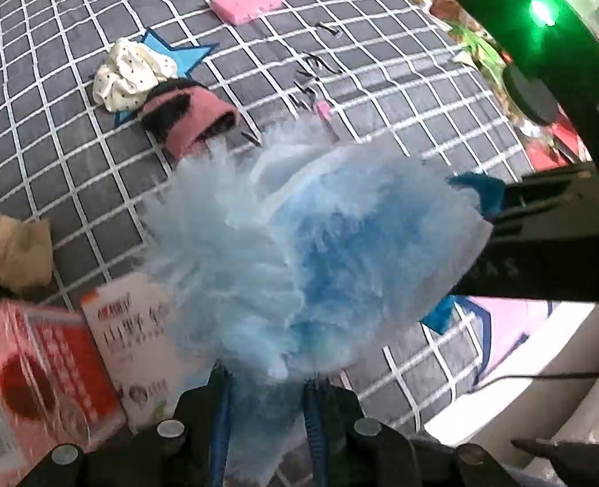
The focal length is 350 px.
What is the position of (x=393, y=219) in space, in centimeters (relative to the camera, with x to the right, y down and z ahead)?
(2.7, -0.7, 9.7)

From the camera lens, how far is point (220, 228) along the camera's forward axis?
95 mm

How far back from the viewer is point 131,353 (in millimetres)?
228

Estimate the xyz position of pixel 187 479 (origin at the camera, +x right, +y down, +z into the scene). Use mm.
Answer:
(-23, 49, 58)

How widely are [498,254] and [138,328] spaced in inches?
9.10

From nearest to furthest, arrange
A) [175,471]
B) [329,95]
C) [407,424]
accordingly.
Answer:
1. [175,471]
2. [407,424]
3. [329,95]

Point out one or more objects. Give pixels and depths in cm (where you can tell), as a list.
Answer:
- tan bunched-up cloth (15, 249): 22.2 cm
- flat pink sponge-like block (246, 2): 35.4 cm
- pink plastic-wrapped box (13, 386)
- pink-and-black rolled sock (190, 114): 27.9 cm
- white dotted scrunchie (129, 74): 27.0 cm
- desk (555, 335)

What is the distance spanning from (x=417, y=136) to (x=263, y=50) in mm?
206

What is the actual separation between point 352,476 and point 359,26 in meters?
0.496

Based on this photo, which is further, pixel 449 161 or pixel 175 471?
pixel 449 161

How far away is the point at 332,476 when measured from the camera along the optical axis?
2.41 inches

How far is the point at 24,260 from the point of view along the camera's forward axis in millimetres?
227

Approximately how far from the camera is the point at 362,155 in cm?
10.1

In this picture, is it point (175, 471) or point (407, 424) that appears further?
point (407, 424)

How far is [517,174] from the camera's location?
40.5 cm

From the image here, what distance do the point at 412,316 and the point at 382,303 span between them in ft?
0.034

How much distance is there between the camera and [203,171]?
3.90 inches

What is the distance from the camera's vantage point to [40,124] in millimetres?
294
